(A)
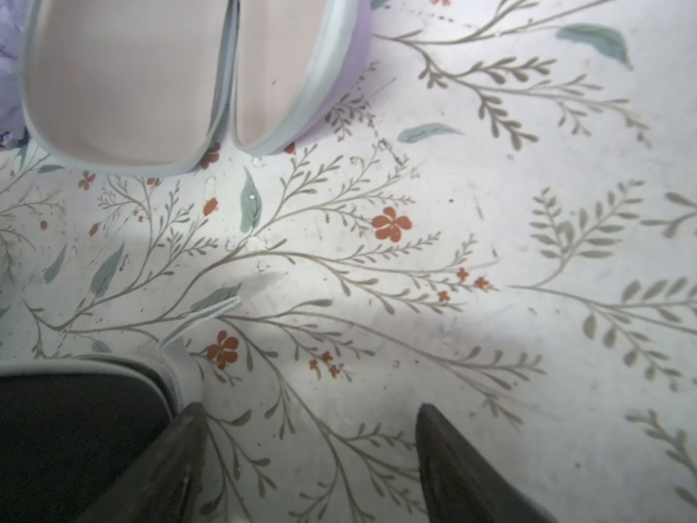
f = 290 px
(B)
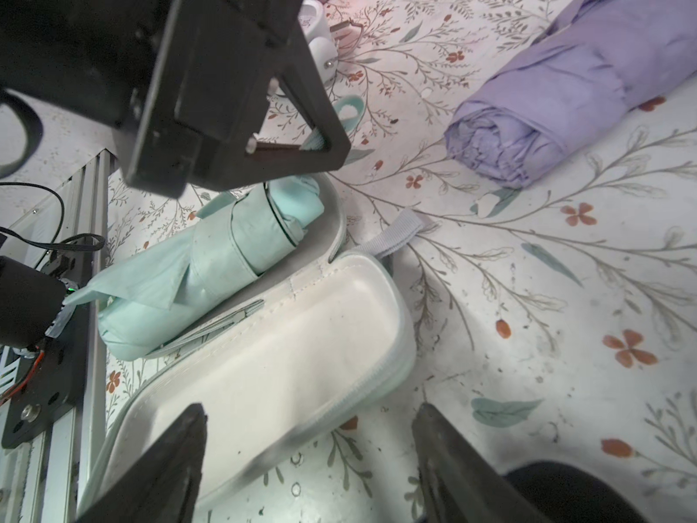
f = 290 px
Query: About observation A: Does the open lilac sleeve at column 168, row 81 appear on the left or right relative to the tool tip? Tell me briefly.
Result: Left.
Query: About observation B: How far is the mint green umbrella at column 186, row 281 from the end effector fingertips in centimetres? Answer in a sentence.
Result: The gap is 12.2 cm.
